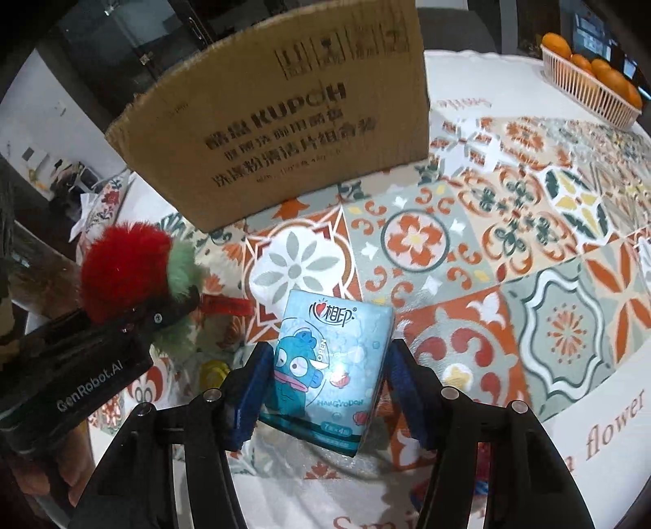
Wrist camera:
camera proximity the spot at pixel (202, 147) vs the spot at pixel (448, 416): spot at pixel (448, 416)
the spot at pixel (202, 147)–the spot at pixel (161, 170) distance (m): 0.040
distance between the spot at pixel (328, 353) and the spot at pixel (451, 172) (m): 0.183
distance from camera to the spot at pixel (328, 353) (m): 0.104
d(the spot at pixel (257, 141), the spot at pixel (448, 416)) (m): 0.190
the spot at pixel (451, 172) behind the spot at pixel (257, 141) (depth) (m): 0.032
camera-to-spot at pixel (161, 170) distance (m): 0.148
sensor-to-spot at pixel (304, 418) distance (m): 0.101
